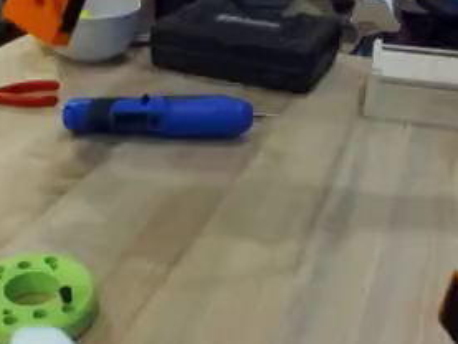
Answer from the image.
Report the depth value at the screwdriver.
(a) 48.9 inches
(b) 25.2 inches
(b) 25.2 inches

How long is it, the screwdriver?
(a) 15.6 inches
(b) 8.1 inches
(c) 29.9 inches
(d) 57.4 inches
(b) 8.1 inches

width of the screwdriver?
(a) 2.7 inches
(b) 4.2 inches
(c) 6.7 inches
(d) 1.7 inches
(d) 1.7 inches

